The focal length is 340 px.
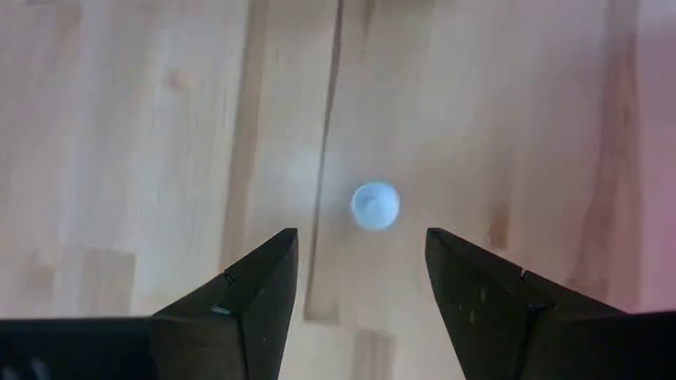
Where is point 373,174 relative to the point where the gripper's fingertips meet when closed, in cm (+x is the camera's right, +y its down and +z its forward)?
(0.6, -2.5, 4.9)

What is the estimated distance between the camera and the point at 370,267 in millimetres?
158

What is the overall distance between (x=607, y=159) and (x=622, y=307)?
64 millimetres

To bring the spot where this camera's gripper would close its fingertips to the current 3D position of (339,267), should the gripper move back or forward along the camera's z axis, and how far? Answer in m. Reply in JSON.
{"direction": "forward", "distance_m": 0.050}

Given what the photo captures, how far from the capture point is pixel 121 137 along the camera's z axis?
0.562 feet

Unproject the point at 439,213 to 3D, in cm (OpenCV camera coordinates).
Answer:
(4.7, 1.1, 15.5)

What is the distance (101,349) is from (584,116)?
182 mm

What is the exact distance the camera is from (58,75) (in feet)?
0.575

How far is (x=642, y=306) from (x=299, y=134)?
0.168 metres

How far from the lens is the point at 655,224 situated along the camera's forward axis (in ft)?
0.479

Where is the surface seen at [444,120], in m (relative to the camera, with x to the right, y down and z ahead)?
(0.049, -0.031, 0.156)

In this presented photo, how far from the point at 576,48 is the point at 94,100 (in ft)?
0.757

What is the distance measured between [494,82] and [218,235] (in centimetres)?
14.7

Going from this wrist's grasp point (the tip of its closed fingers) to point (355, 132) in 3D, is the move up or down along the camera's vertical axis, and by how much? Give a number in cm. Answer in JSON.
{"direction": "up", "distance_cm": 4.4}

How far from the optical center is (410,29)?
0.158 metres

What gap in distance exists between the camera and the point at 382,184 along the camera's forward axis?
15.8cm

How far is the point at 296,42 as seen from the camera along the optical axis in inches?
6.42

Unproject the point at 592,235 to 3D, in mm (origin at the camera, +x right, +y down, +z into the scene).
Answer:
(112, 21, 149)

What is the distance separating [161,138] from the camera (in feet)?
0.555

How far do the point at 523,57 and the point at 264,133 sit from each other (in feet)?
0.403

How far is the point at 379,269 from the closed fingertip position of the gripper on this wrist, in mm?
53

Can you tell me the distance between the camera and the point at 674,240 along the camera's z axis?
0.145 meters
